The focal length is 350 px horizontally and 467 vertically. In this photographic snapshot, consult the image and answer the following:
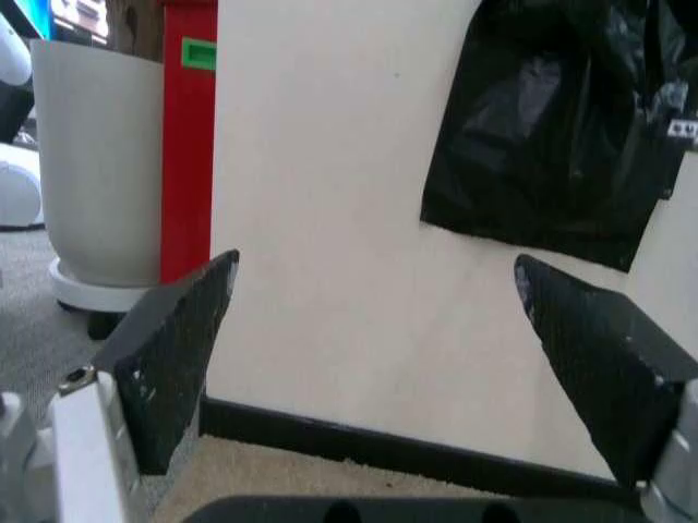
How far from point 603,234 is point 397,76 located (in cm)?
32.5

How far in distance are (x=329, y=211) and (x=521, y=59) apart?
0.968 ft

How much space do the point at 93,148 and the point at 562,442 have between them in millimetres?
934

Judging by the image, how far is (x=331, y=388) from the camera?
56.9cm

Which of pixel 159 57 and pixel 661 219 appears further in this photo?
pixel 159 57

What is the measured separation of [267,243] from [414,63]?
28.9cm

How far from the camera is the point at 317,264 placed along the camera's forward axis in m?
0.539

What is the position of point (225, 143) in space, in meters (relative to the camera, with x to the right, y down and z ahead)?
(-0.181, -0.135, 0.524)

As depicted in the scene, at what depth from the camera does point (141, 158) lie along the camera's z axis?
2.319ft

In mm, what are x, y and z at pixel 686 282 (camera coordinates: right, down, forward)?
(482, 21, 493)

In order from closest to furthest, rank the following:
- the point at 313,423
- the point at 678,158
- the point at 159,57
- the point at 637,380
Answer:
the point at 637,380
the point at 678,158
the point at 313,423
the point at 159,57

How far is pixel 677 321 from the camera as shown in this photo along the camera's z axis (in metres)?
0.504

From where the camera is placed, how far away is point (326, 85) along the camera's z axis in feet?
1.633

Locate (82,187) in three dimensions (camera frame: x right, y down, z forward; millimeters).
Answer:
(-535, -115, 705)

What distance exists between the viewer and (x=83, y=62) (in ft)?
2.127

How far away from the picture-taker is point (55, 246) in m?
0.770

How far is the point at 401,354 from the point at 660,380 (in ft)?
1.593

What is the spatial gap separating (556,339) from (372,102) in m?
0.434

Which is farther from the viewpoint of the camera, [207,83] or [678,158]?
[207,83]

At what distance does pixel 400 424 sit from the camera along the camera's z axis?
56.9cm

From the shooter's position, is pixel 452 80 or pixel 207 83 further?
pixel 207 83

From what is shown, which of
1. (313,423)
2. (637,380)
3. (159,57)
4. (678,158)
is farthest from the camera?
(159,57)

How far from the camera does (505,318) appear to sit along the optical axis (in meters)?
0.527
